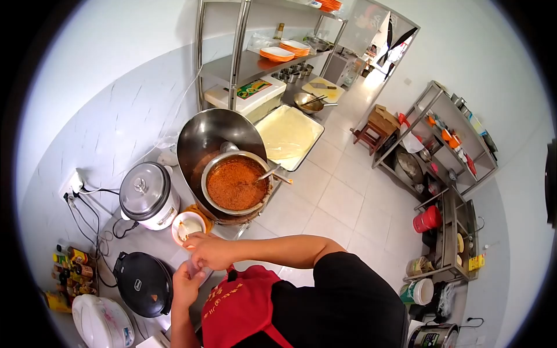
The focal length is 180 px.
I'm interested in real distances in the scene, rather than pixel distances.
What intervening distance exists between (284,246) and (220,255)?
14.5 cm

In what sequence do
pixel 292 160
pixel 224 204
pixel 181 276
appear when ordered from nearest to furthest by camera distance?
pixel 181 276 < pixel 224 204 < pixel 292 160

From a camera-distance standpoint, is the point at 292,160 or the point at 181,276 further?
the point at 292,160

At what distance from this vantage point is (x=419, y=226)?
6.719 ft

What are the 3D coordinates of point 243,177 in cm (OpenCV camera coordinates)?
(-18.2, -2.4, 71.4)

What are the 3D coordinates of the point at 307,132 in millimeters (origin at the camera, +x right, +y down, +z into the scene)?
(125, -324, 1106)

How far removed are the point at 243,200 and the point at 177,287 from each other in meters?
0.409

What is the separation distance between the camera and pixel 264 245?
1.203 ft

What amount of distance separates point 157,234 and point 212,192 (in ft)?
1.338

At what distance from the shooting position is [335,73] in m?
2.510

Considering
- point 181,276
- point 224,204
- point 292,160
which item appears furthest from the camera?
point 292,160

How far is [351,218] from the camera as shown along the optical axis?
6.307ft

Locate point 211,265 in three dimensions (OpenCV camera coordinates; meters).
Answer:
(-0.174, 0.187, 0.347)

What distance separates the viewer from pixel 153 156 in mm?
747

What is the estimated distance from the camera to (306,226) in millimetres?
1674

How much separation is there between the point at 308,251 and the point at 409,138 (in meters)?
2.281

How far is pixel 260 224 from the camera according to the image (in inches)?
61.65

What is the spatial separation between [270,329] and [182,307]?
0.816 ft

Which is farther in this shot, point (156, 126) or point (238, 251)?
point (156, 126)

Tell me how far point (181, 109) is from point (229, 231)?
0.676 meters

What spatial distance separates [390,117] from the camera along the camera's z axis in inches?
81.30

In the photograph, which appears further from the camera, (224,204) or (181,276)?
(224,204)

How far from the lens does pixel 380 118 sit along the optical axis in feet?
6.948
